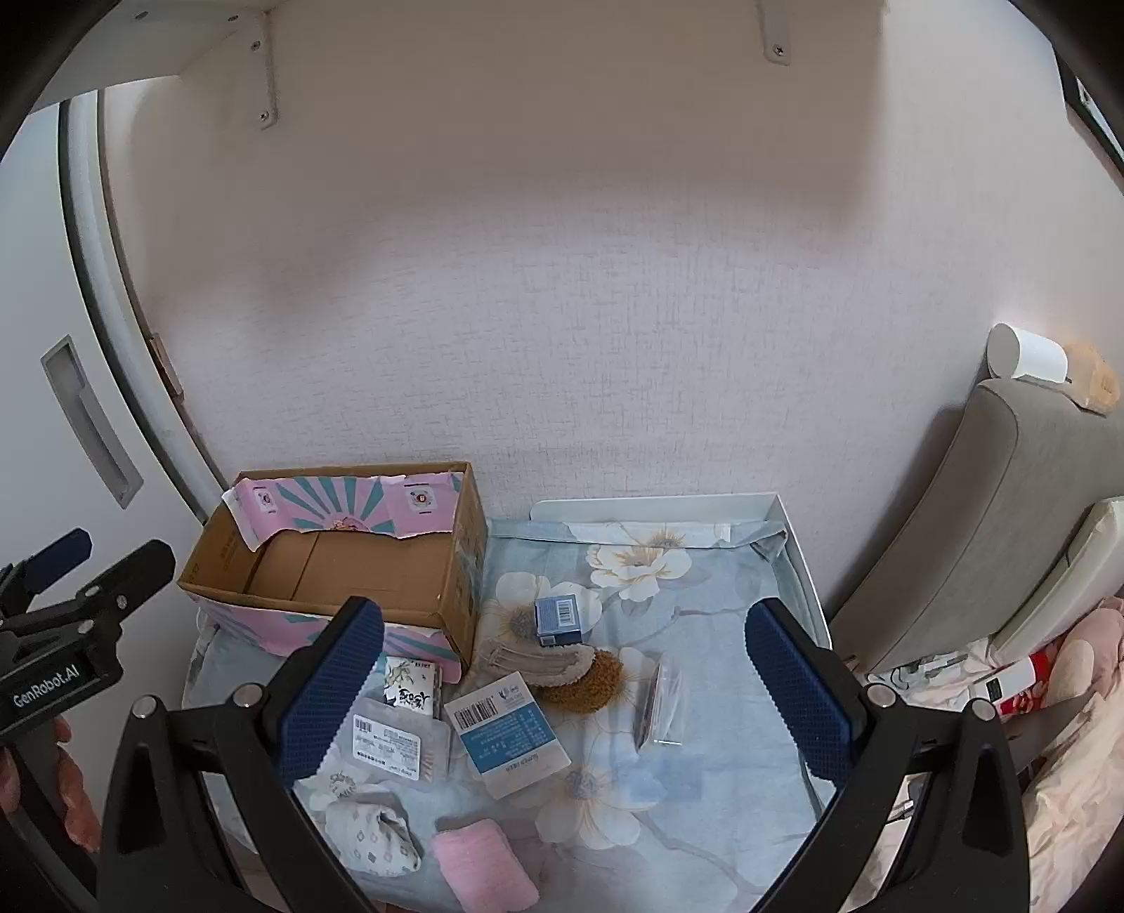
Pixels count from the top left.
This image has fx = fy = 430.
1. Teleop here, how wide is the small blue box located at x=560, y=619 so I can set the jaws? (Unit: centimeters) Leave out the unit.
3.8
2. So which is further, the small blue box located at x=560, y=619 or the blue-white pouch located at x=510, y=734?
small blue box
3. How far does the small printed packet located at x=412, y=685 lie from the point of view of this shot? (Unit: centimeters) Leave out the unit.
31.7
